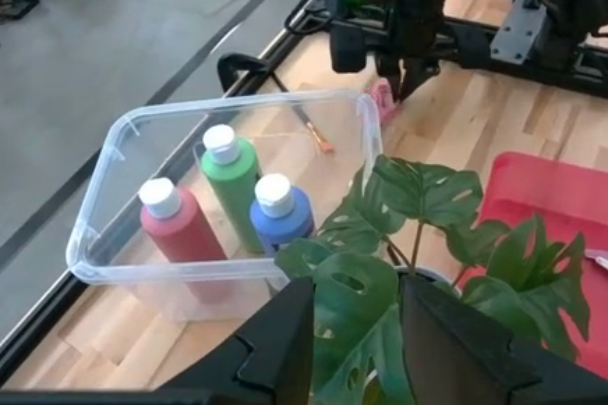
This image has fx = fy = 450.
is the blue bottle at 280,215 on the right or left of the robot hand in this shot?
A) right
B) left
B)
To keep away from the maroon-pink bottle at 176,224, should the gripper head left or head right?
A) right
B) left
A)
Getting the blue bottle at 280,215 to the white cap at 161,198 means moving it which way on screen, right or left?
A) right
B) left
B)
Do the jaws appear to the left of the green bottle at 232,169?
A) No
B) Yes
A)
